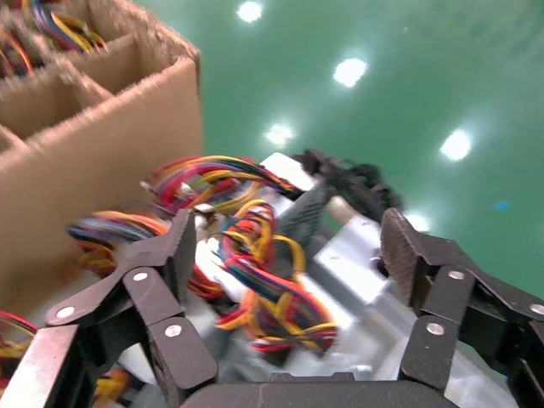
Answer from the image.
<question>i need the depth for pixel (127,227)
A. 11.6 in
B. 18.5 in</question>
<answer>A</answer>
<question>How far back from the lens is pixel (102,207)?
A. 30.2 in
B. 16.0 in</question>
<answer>B</answer>
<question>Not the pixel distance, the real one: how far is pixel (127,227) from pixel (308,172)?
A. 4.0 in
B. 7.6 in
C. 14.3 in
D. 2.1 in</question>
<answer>B</answer>
